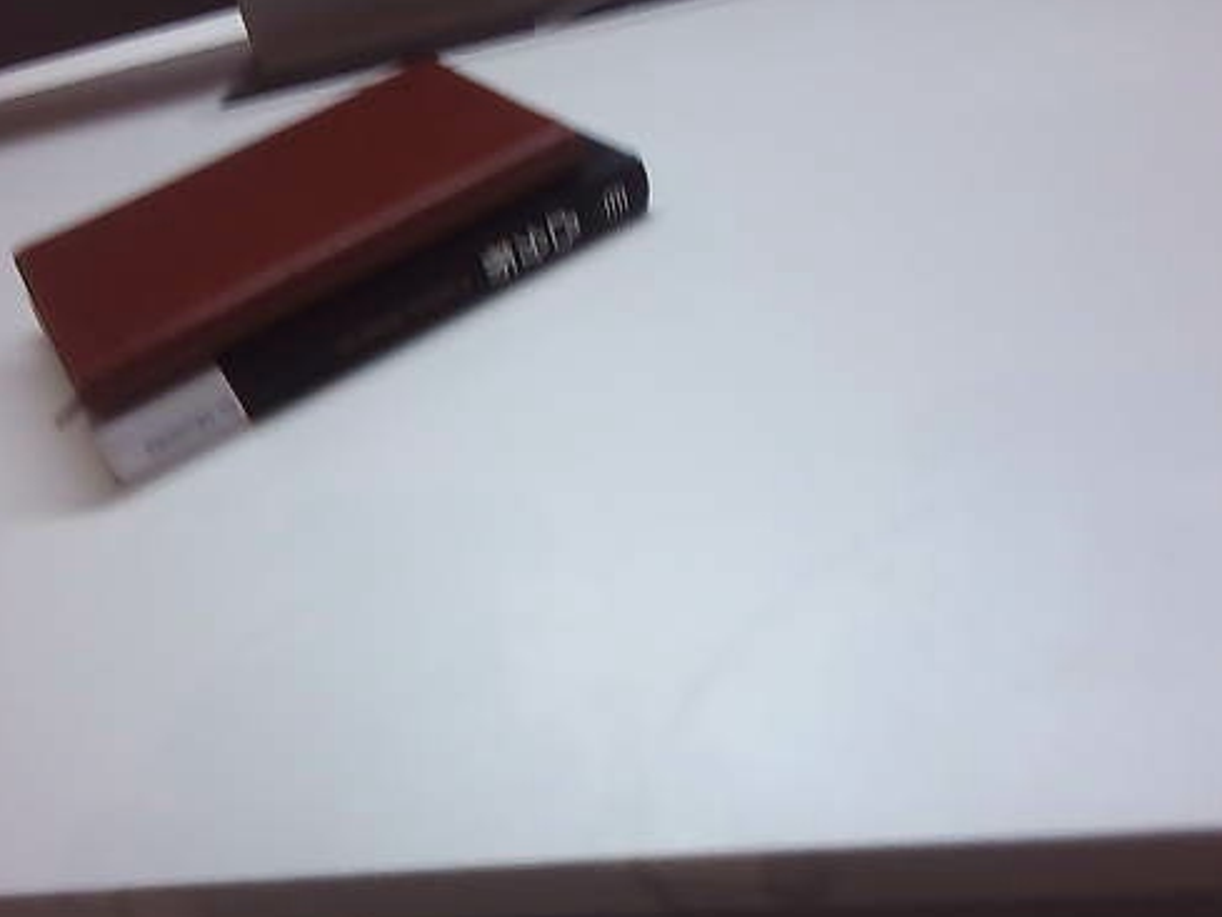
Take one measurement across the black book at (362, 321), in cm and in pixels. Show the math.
Actual size ≈ 24.4 cm
Opposite edges: (110, 466), (639, 163)
Apparent size = √((639 - 110)² + (466 - 163)²) = 610 px
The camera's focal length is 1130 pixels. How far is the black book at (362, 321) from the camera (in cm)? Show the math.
Depth = focal length × actual size / apparent size = 1130 × 24.4 / 610 = 45.2 cm
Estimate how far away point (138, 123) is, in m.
0.76
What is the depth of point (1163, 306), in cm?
35.6
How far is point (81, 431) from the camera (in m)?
0.48
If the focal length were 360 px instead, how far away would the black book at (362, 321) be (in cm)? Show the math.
Depth = focal length × actual size / apparent size = 360 × 24.4 / 610 = 14.4 cm
